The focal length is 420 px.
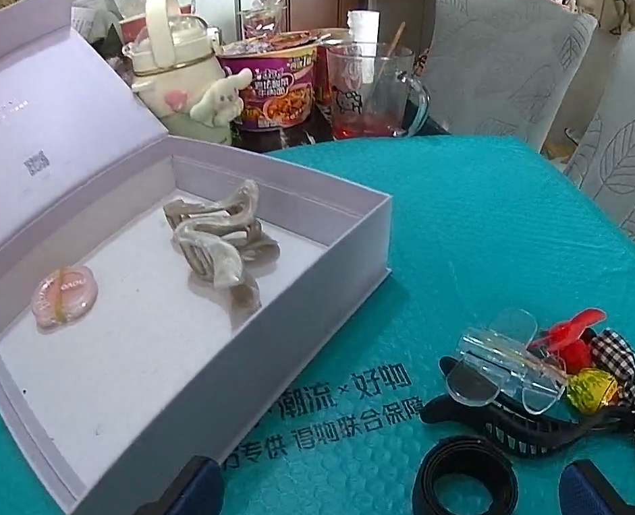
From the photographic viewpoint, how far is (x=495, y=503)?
0.422 ft

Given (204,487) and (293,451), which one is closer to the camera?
(204,487)

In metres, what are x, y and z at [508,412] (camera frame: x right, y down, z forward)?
(0.084, 0.067, 0.160)

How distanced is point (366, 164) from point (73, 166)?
0.809 feet

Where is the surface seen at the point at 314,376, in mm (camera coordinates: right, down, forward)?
(-2, 60, 206)

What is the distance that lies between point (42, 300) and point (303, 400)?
0.672ft

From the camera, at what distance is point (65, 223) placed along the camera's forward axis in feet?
0.92

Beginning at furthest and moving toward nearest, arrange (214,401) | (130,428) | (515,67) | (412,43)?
(412,43)
(515,67)
(130,428)
(214,401)

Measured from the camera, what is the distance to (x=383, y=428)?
179mm

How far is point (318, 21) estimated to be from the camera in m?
3.37

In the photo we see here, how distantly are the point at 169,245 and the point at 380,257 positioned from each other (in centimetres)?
16.1

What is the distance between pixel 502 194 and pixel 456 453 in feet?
0.80

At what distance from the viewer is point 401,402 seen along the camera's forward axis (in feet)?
0.62

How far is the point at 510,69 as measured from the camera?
633 mm

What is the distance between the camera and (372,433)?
7.00 inches

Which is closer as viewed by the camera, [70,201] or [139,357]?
[139,357]

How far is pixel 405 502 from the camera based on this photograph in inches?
5.90

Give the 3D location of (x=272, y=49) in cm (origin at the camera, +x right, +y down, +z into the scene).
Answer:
(-5.7, -23.6, 42.6)

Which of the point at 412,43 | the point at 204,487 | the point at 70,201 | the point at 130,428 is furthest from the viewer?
the point at 412,43

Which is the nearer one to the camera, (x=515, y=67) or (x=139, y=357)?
(x=139, y=357)

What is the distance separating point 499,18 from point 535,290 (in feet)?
2.29

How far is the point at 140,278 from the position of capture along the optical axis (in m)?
0.28

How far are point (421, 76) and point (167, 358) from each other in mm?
867
